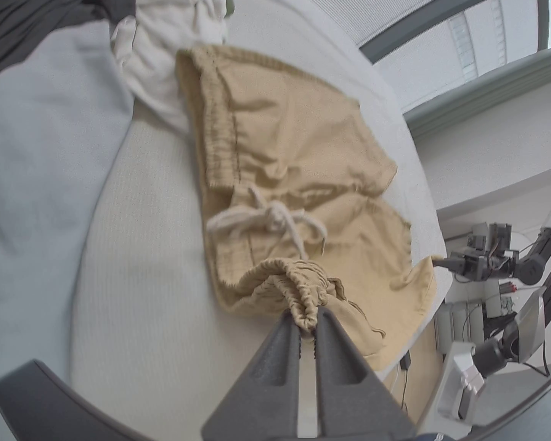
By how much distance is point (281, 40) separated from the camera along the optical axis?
299 mm

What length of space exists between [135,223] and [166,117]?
0.304 feet

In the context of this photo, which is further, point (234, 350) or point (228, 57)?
point (228, 57)

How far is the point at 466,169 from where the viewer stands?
1219 mm

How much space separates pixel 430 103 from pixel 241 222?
1.919m

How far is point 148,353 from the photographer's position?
4.31 inches

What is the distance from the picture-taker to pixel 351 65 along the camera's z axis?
542 millimetres

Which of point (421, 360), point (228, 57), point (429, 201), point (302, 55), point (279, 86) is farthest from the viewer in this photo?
point (421, 360)

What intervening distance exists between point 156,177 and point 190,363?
141 mm

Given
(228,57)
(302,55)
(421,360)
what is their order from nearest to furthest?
(228,57), (302,55), (421,360)

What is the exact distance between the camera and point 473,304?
4.714 feet

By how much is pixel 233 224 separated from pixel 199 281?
52mm

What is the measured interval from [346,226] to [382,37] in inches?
56.83

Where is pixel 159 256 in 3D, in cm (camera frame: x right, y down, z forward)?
(-8.4, 2.6, 13.4)

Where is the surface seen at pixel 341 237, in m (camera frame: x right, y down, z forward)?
(0.090, 0.025, 0.260)

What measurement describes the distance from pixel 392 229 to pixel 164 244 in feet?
1.295

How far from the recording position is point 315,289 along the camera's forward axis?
0.088 m

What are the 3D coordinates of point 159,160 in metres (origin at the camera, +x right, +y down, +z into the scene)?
(-0.097, -0.047, 0.148)

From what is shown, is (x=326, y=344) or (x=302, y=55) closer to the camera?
(x=326, y=344)

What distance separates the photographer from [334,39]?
0.538 meters

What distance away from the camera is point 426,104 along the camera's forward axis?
1.194 meters

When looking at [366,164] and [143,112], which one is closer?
[143,112]

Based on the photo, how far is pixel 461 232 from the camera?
1645 millimetres
